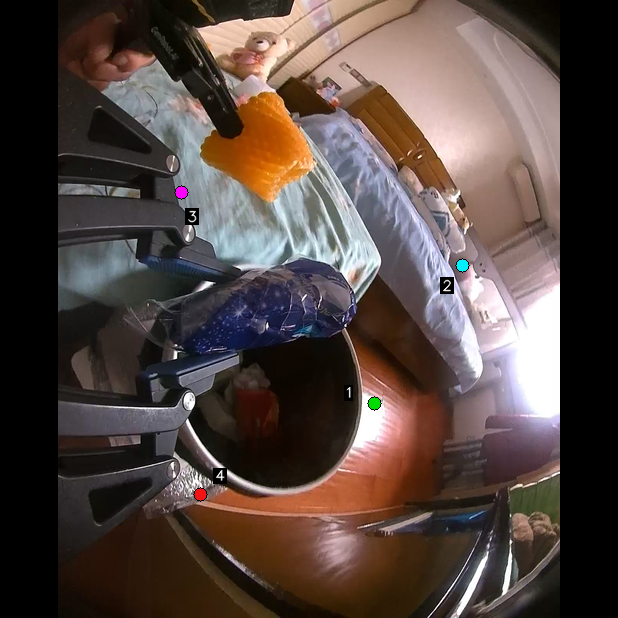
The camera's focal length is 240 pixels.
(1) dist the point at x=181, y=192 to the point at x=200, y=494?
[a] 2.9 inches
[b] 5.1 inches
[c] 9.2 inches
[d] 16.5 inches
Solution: [d]
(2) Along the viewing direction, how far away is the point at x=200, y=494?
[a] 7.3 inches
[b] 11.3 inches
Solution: [b]
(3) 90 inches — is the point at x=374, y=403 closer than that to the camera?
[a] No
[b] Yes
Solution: [b]
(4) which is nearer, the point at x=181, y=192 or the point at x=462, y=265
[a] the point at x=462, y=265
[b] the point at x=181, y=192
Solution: [b]
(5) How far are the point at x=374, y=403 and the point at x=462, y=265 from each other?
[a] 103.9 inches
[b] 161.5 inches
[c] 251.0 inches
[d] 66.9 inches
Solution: [d]
